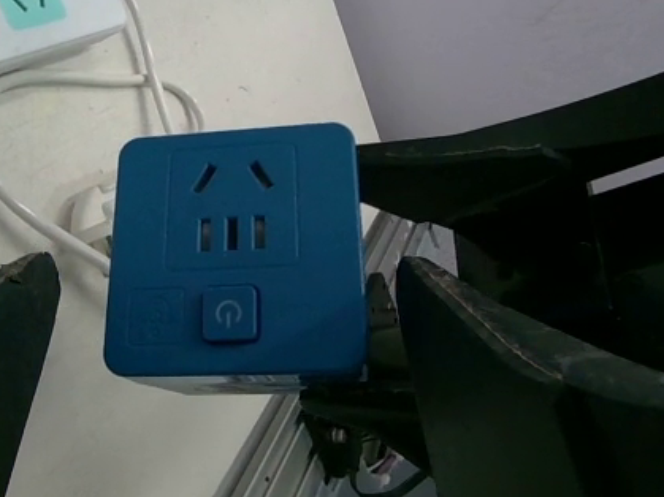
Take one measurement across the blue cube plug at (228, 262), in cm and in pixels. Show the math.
Physical span ~ 5.7 cm
Endpoints: (111, 270), (361, 253)
Span in the image = sqrt((361 - 111)**2 + (270 - 253)**2) = 251 px
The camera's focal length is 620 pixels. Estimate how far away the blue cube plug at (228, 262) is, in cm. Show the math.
Distance = focal length * physical span / span in the image = 620 * 5.7 / 251 = 14.1 cm
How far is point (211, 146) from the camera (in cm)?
15.2
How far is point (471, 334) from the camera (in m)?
0.098
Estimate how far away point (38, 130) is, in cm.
29.3
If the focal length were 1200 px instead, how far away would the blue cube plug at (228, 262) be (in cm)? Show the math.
Distance = focal length * physical span / span in the image = 1200 * 5.7 / 251 = 27.3 cm
